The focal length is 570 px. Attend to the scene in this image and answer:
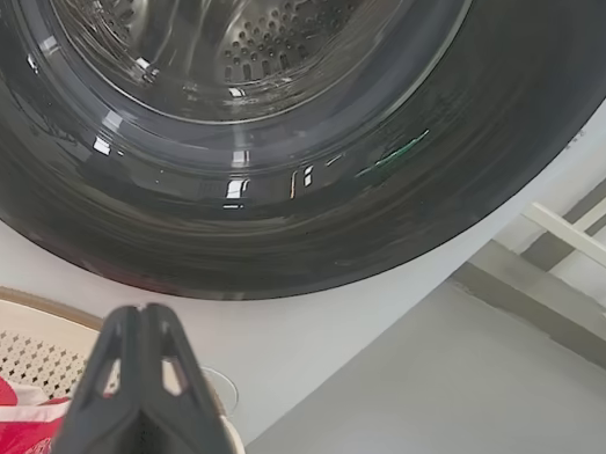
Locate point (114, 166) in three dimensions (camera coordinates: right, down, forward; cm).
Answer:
(-14.0, -4.7, 41.1)

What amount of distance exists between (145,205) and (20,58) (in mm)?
142

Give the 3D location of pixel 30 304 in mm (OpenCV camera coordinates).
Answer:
(-250, 73, 488)

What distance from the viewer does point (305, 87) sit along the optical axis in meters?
0.453

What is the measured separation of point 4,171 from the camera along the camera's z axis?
381 millimetres

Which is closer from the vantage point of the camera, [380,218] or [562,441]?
[380,218]

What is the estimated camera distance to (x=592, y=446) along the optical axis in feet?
4.531

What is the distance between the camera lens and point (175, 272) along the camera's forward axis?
0.452 m

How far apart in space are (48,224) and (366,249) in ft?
0.808

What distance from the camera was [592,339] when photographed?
177.7 cm

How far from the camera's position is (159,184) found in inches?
16.79

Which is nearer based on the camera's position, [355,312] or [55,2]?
[55,2]

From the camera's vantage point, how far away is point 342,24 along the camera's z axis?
0.431m

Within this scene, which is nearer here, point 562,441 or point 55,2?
point 55,2

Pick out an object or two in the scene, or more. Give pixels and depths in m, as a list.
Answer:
- perforated steel drum [256, 45]: 0.440 m

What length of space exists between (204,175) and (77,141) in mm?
104

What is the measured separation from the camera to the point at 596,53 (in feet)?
1.288

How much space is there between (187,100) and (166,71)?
28mm
